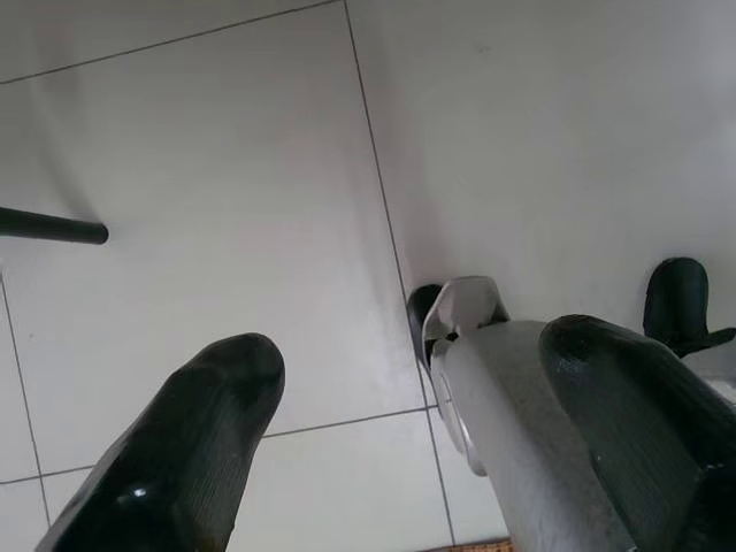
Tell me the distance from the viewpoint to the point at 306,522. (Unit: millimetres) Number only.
660

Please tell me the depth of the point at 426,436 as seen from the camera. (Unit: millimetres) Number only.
642

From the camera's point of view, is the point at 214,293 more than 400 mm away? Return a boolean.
True

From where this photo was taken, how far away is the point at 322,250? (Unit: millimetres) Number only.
625

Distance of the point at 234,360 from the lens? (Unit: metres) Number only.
0.084

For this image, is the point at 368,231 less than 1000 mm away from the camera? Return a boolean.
True

